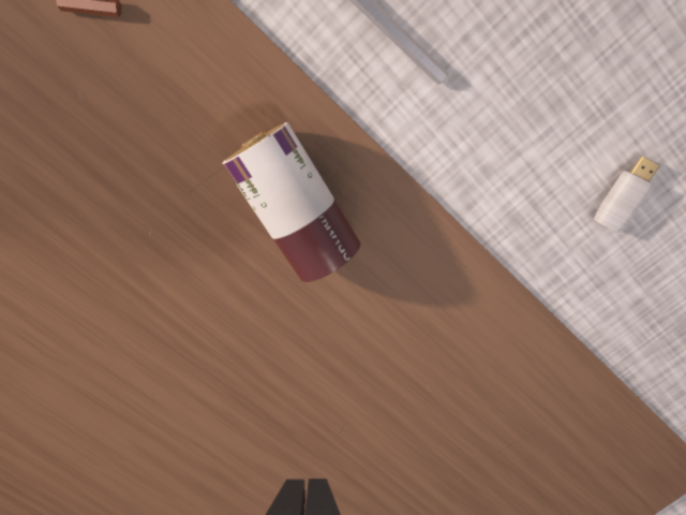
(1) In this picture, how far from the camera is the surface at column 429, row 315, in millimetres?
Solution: The surface at column 429, row 315 sits about 219 millimetres away.
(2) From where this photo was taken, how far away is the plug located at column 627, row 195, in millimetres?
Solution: Close to 196 millimetres.
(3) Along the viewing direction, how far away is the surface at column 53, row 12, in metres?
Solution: It's 0.18 metres away.
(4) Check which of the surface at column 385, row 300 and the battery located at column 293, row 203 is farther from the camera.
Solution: The surface at column 385, row 300, I'd say.
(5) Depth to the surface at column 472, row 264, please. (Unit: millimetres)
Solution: Looks like 212 millimetres.
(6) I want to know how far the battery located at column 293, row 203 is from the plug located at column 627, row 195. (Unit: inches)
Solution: I get 5 inches.
